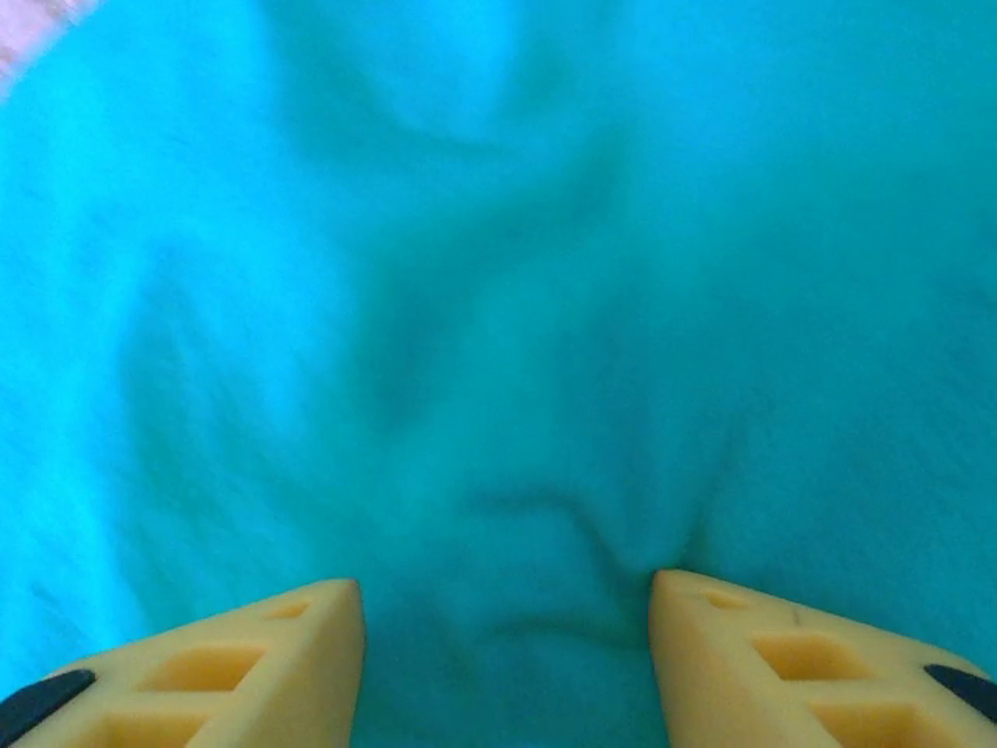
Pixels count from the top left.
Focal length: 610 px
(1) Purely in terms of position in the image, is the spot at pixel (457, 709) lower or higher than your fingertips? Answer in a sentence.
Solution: In the image, the spot at pixel (457, 709) appears lower than the fingertips.
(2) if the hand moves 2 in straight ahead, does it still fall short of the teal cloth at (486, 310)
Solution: no
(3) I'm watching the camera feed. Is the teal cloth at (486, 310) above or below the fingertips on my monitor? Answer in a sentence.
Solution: The teal cloth at (486, 310) appears above the fingertips in the image.
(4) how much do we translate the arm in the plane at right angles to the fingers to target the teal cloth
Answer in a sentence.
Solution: Go 0.1 in to the left and 1.5 in up.
